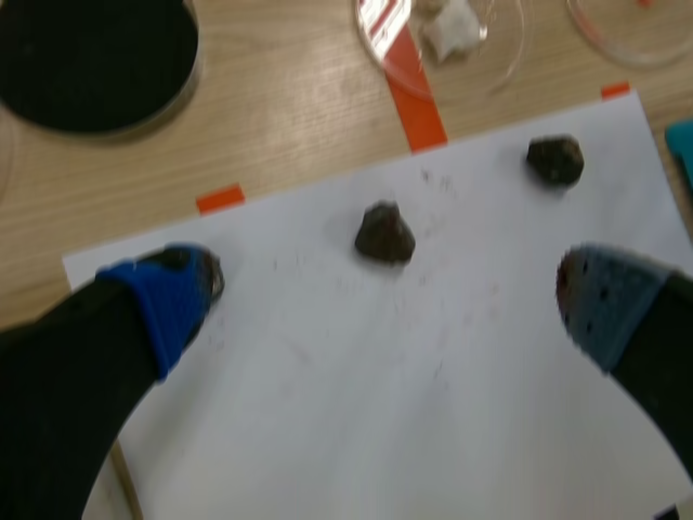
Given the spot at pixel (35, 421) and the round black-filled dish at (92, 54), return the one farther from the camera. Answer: The round black-filled dish at (92, 54).
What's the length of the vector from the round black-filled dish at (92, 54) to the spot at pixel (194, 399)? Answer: Approximately 0.151 metres.
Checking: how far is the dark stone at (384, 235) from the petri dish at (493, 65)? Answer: Approximately 0.115 metres.
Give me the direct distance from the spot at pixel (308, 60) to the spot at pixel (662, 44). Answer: Approximately 0.203 metres.
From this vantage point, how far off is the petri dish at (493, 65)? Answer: Approximately 0.218 metres.
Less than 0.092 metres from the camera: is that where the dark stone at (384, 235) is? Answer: No.
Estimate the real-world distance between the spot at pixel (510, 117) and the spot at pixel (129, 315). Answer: Approximately 0.203 metres.
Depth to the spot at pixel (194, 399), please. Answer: Approximately 0.175 metres.
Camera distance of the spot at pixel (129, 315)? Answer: Approximately 0.082 metres.
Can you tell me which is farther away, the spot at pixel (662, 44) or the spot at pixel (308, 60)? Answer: The spot at pixel (662, 44).
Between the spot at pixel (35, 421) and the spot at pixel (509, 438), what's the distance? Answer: Approximately 0.193 metres.
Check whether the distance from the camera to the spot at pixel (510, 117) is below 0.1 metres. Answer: No.
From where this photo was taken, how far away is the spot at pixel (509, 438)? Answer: Approximately 0.200 metres.
